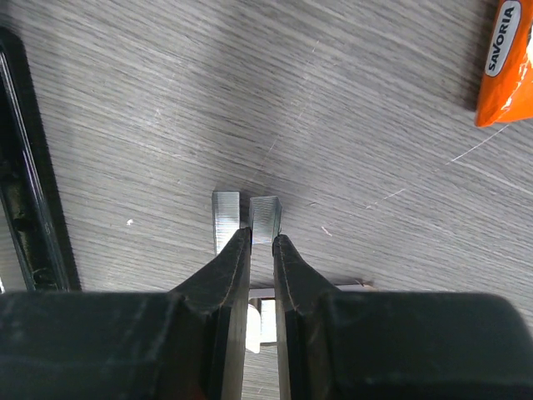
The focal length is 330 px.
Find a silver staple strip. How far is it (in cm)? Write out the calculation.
Position in the image: (266, 216)
Endpoints: (249, 220), (280, 220)
Apparent size = 280 - 249 = 31 px
Real size ≈ 1.5 cm
Distance from the camera = focal length · real size / apparent size = 330 · 1.5 / 31 = 16.0 cm
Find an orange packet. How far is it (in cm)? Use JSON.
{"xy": [505, 63], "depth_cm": 11.2}
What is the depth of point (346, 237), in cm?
17.0
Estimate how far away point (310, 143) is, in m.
0.142
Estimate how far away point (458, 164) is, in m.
0.154
